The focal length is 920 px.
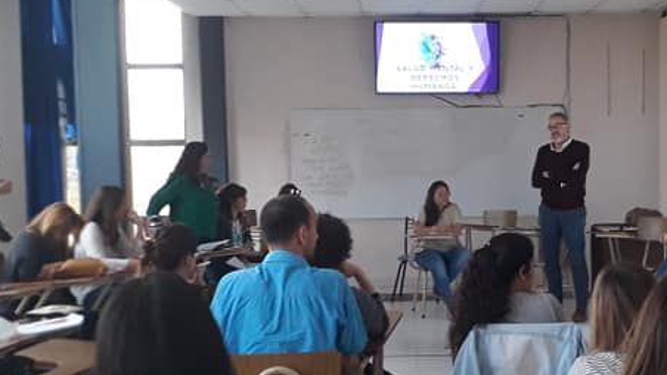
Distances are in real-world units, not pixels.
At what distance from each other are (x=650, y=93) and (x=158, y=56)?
5.29 meters

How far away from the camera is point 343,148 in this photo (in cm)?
999

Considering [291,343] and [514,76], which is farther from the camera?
[514,76]

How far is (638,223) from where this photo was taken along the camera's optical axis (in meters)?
8.68

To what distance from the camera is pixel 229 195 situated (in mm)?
7644

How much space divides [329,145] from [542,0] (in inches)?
108

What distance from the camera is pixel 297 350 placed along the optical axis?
3.23 meters

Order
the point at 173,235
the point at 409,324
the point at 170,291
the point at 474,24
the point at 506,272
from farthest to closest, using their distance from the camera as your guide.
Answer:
the point at 474,24 → the point at 409,324 → the point at 173,235 → the point at 506,272 → the point at 170,291

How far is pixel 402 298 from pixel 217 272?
138 inches

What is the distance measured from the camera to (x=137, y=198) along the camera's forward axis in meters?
10.3

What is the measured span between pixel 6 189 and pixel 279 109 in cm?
390

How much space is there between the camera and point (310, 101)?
10044 mm

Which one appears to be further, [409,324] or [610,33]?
[610,33]

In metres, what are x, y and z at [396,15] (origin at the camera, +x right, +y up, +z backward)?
(0.67, 1.83, -9.80)

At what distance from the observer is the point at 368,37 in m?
9.98

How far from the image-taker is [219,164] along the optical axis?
32.9ft

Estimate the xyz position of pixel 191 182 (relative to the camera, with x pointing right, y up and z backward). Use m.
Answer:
(-1.00, 0.04, -6.75)

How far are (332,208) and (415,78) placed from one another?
5.46ft

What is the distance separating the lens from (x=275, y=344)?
3.24 m

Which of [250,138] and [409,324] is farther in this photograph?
[250,138]

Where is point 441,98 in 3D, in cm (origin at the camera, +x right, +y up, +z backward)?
(117, 96, -982)

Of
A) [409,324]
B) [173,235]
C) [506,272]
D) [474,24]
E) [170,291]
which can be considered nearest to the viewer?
[170,291]

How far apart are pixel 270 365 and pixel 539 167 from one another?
5.02 metres
